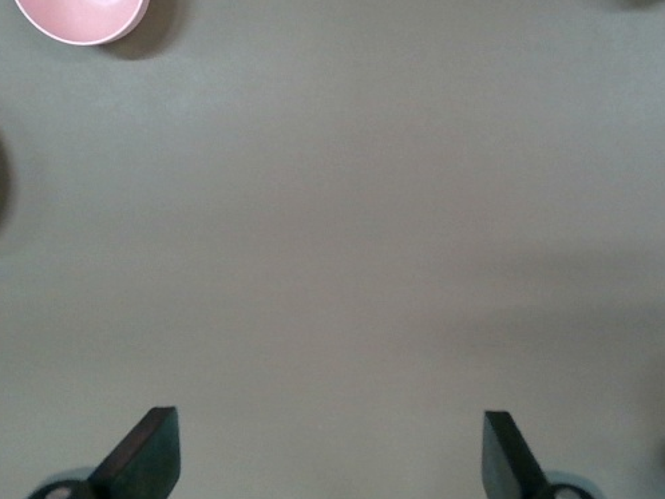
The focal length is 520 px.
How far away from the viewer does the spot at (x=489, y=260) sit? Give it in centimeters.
Somewhere near 59.0cm.
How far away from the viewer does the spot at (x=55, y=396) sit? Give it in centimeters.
Somewhere near 66.5cm.
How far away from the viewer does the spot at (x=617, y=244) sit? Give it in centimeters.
Somewhere near 57.6cm.
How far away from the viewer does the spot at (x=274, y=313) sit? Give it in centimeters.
Somewhere near 62.2cm.
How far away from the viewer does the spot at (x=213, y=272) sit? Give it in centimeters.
Somewhere near 61.6cm.
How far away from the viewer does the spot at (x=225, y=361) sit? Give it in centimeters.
Somewhere near 63.9cm.
